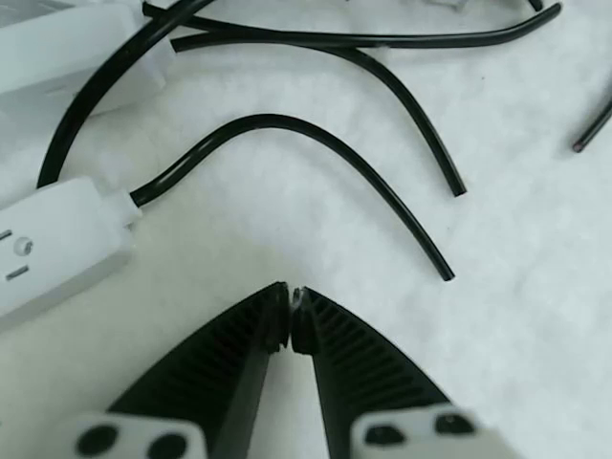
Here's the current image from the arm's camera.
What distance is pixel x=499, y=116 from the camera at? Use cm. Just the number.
13.9

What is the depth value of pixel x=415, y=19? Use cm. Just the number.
14.3

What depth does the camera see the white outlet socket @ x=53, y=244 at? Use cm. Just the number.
12.4

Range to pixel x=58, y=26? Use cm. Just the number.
11.8

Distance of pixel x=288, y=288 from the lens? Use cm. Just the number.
13.7

